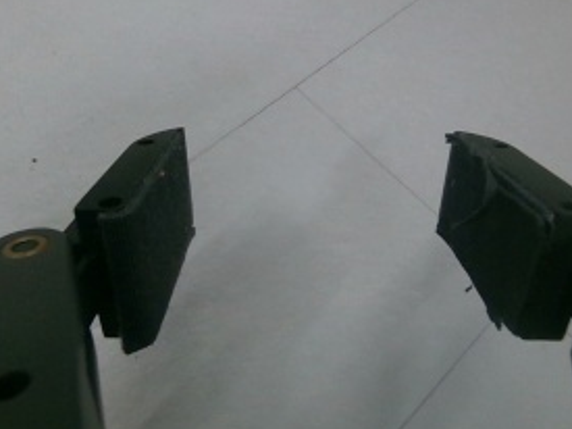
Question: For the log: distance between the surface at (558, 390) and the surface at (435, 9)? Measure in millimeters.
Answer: 135 mm

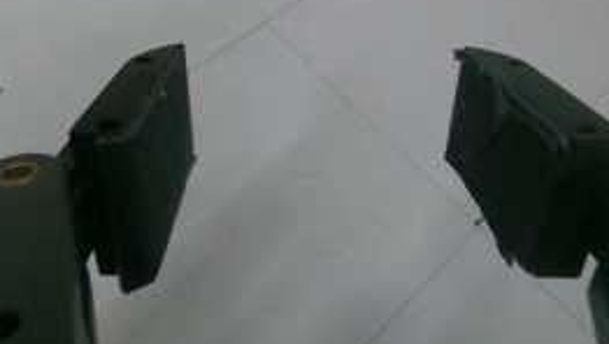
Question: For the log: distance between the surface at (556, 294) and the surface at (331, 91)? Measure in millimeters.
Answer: 85 mm

